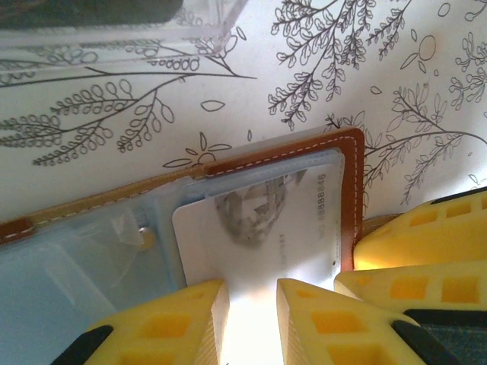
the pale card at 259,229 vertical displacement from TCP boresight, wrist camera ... Up 2 cm.
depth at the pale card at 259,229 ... 9 cm.
